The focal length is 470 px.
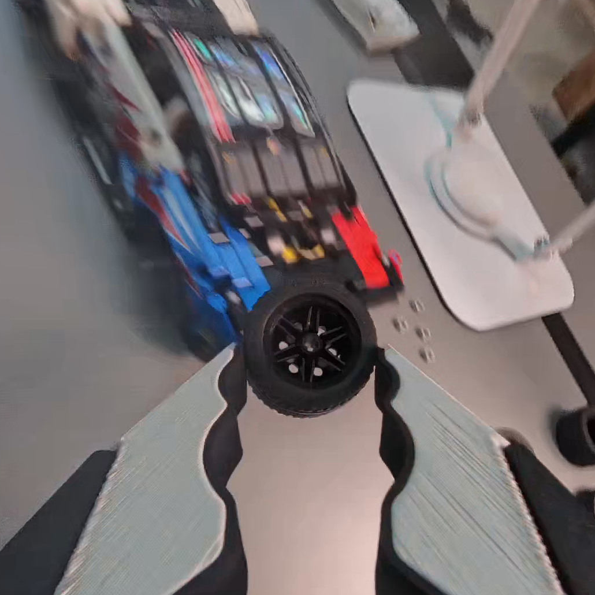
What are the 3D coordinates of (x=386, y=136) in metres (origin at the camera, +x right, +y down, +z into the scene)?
(0.073, -0.119, 0.405)

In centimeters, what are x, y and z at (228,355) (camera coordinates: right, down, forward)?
(-1.8, 1.7, 12.4)

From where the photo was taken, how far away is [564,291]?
41.0 centimetres

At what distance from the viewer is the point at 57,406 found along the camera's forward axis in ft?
0.657

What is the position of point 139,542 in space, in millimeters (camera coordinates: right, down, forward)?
(-25, 39, 67)

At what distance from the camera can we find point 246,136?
235 millimetres

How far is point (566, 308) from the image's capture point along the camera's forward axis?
40.8cm

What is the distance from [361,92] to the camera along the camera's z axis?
0.418 meters

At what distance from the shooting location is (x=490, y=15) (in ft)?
8.457

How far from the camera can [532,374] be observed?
345 mm

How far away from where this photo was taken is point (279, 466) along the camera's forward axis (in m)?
0.225

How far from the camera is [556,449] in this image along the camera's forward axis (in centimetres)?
31.5
